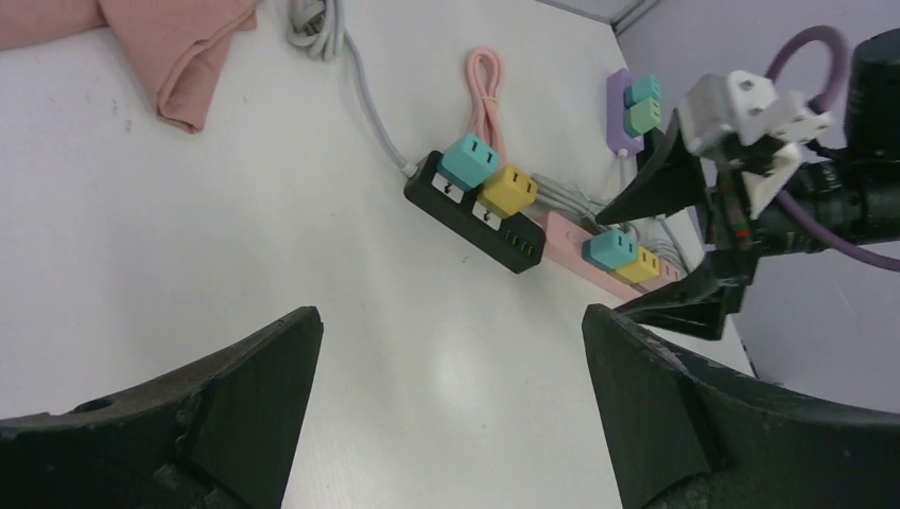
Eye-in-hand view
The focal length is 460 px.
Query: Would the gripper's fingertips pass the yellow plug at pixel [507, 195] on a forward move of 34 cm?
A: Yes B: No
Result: A
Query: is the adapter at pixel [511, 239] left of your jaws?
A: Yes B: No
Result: B
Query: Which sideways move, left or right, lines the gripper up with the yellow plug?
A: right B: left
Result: A
